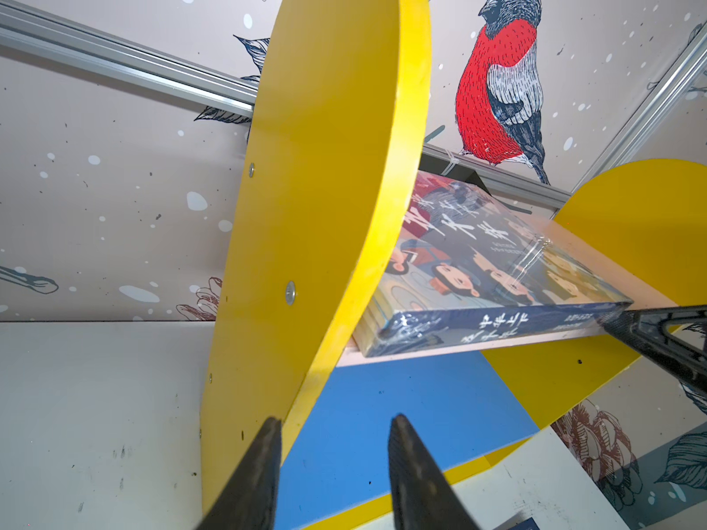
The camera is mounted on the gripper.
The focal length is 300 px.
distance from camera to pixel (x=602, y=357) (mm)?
456 millimeters

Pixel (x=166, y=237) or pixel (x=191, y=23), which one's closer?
Pixel (x=191, y=23)

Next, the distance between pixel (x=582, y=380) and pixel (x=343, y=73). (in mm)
552 millimeters

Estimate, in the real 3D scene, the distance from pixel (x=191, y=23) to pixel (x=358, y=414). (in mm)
502 millimeters

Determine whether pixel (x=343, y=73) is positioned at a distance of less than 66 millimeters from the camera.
Nope

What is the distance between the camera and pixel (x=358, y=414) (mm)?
408 millimeters

